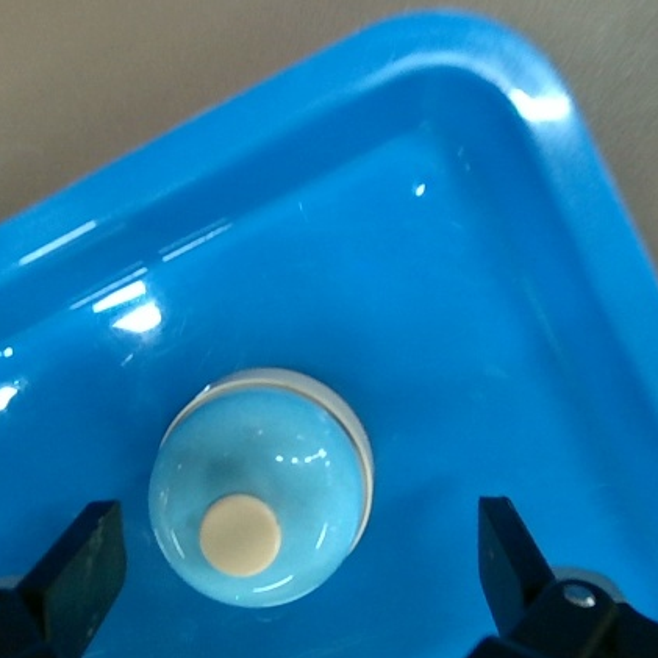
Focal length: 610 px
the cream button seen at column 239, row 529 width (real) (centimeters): 2
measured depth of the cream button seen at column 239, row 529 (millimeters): 144
